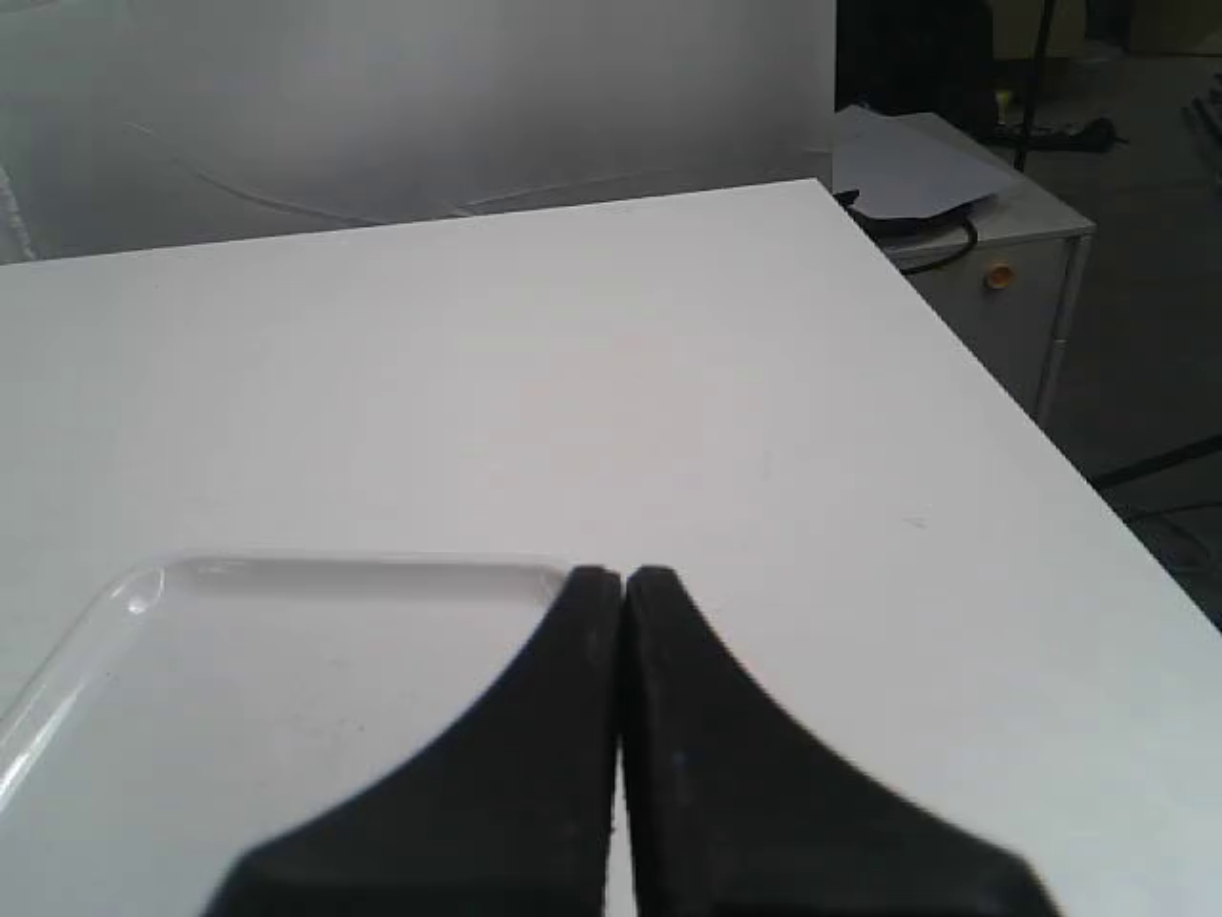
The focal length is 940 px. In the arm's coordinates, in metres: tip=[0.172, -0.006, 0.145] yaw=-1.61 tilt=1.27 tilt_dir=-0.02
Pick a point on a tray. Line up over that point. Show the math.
Tray: at (287, 688)
Where the gripper would land: below the picture
Gap right in the picture ~ -0.123 m
Gap up in the picture ~ 0.135 m
Picture right, in the arm's axes = (cos(yaw), sin(yaw)) = (cos(-1.61), sin(-1.61)) = (-0.039, -0.999)
Picture up, in the arm's axes = (-sin(yaw), cos(yaw)) = (0.999, -0.039)
Move = gap right * picture right + gap up * picture up = -0.123 * (-0.039, -0.999) + 0.135 * (0.999, -0.039) = (0.140, 0.118) m
New position = tip + move = (0.172, -0.006) + (0.140, 0.118) = (0.312, 0.112) m
Distance to move = sqrt(0.140**2 + 0.118**2) = 0.183 m
Lined up before the move (within 0.02 m)? 0.183 >= 0.02, so no
